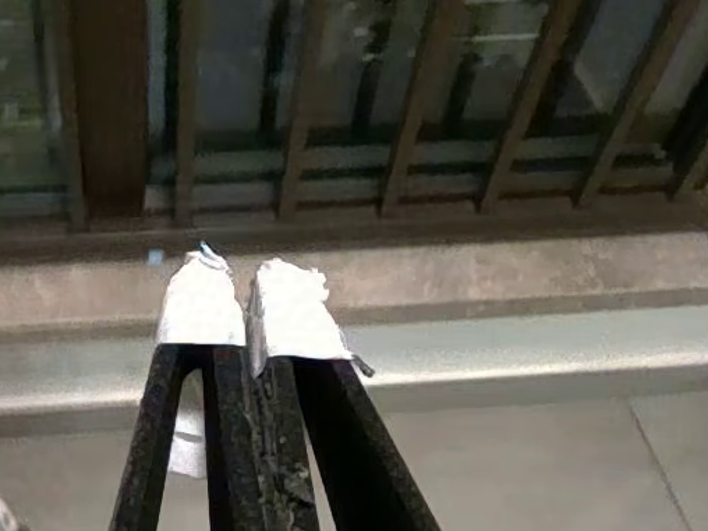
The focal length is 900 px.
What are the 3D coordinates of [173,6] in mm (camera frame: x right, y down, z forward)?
(-180, -259, 900)

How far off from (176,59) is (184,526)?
0.588 m

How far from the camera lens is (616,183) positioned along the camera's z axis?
47.06 inches

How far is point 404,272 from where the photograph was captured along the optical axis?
1.132m

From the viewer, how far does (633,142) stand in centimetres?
119.8

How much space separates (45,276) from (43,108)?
8.13 inches

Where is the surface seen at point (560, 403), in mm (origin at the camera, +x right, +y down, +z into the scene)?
(284, 196, 1354)

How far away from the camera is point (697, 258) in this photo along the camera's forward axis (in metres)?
1.203

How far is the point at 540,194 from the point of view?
1.174 metres

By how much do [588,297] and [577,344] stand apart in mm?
146

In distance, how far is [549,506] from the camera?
1245 mm

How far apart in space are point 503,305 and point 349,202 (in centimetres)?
22.1

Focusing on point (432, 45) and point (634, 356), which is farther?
point (634, 356)

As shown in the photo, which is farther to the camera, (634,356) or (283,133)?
(634,356)

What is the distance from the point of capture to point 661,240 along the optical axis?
1.216 metres

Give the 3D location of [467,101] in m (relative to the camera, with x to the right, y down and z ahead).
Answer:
(0.121, -0.184, 1.079)

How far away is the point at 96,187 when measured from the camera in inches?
40.76

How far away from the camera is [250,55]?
962 millimetres

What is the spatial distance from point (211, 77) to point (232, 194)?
165 millimetres

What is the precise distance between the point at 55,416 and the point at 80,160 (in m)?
0.380
